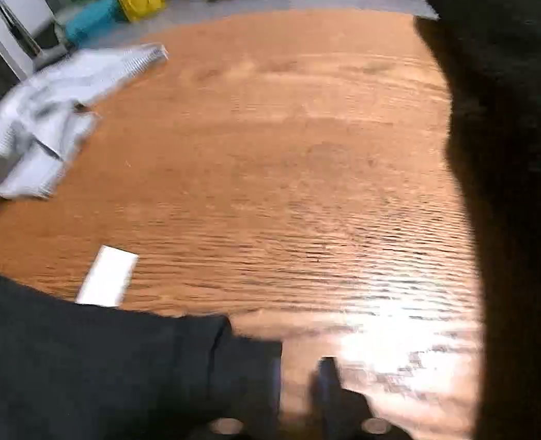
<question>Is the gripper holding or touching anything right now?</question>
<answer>It's hard to tell, because only blurry dark parts show at the bottom edge and no clear grip on anything is visible.</answer>
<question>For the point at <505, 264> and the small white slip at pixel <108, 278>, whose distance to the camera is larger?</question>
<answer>Probably the small white slip at pixel <108, 278>.</answer>
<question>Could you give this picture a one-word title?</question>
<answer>Tabletop</answer>
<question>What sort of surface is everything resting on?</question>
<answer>A shiny brown wooden tabletop.</answer>
